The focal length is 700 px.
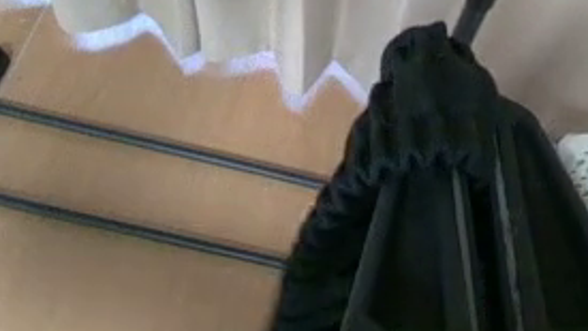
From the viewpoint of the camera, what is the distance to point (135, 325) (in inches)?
47.84

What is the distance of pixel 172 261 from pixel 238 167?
0.673ft

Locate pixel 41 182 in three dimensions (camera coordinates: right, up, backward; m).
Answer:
(-0.428, -0.029, -1.310)

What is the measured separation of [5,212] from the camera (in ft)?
4.220

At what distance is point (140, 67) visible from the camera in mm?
1416

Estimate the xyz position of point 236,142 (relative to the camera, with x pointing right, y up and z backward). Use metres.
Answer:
(-0.100, 0.044, -1.357)

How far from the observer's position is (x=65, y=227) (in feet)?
4.192

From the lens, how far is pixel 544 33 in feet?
3.420

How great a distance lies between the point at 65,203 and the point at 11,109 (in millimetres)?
206

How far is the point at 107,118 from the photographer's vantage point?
136.8 centimetres

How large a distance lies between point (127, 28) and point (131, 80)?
0.108m

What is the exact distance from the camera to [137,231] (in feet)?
4.168

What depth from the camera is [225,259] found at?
1.262 metres

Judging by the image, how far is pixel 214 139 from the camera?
4.453 feet

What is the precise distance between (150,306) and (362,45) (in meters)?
0.576

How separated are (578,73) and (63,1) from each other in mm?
918

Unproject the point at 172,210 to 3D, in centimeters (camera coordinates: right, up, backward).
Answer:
(-20.6, -7.9, -129.7)
